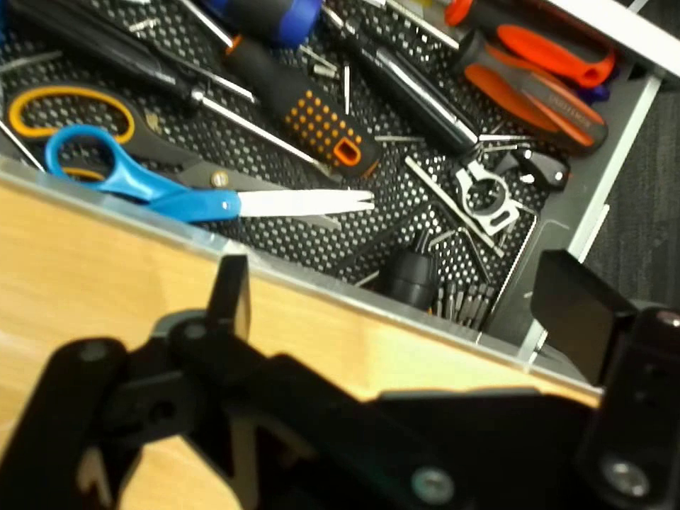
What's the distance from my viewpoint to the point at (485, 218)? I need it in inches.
14.9 in
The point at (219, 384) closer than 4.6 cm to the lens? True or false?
false
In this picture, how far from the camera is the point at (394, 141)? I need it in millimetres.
351 mm
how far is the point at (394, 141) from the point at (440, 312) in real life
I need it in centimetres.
13.0 cm
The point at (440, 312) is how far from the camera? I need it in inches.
15.3 in
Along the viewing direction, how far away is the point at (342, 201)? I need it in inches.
13.7 in
